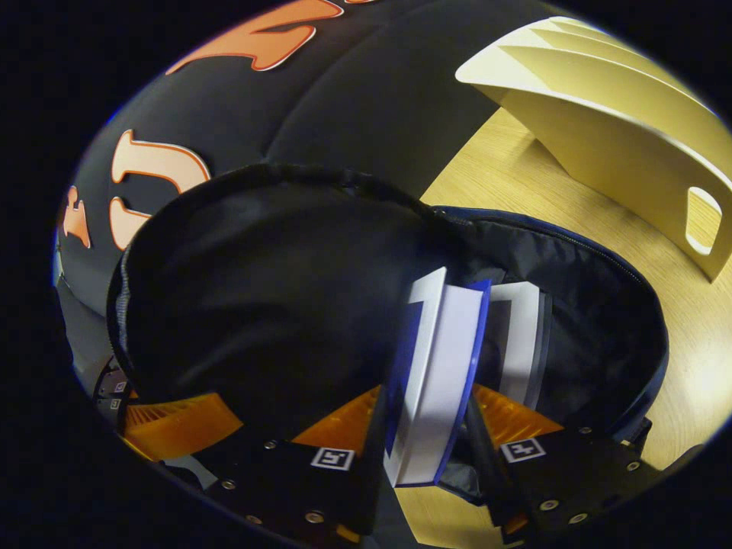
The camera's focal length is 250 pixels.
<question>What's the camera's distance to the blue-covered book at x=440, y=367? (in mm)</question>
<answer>103 mm.</answer>
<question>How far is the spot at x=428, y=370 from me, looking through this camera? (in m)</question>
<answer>0.102 m.</answer>
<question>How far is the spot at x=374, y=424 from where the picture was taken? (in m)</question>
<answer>0.090 m.</answer>
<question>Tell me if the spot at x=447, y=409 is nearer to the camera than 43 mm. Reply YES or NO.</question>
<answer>NO.</answer>
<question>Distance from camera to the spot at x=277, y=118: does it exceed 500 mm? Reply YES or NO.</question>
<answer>NO.</answer>
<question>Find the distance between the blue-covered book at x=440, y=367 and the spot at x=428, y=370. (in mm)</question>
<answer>6 mm.</answer>
